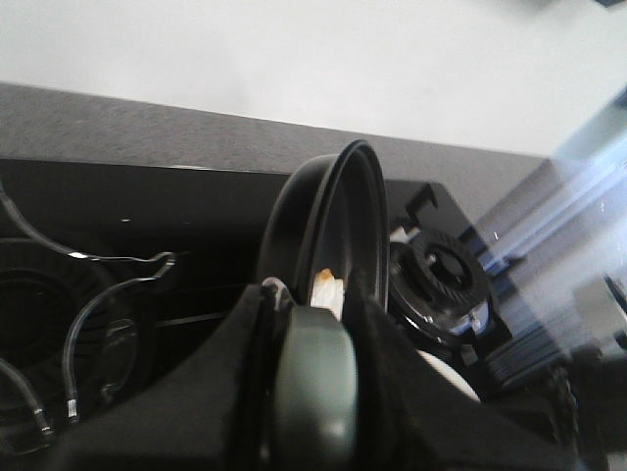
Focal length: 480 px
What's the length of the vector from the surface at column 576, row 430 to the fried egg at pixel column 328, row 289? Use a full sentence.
The estimated distance from the fried egg at pixel column 328, row 289 to the surface at column 576, row 430 is 22.2 cm.
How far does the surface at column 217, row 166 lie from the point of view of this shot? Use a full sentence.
The camera is separated from the surface at column 217, row 166 by 55.6 cm.
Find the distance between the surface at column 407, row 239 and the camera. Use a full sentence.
From the lens, the surface at column 407, row 239 is about 57.8 cm away.
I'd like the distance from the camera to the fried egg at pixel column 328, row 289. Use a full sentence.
The camera sees the fried egg at pixel column 328, row 289 at a depth of 21.8 cm.
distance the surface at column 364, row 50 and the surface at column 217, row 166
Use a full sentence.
The 3D distance between the surface at column 364, row 50 and the surface at column 217, row 166 comes to 23.9 cm.
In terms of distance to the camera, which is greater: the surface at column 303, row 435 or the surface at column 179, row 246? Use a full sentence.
Of the two, the surface at column 303, row 435 and the surface at column 179, row 246, the farther is the surface at column 179, row 246.
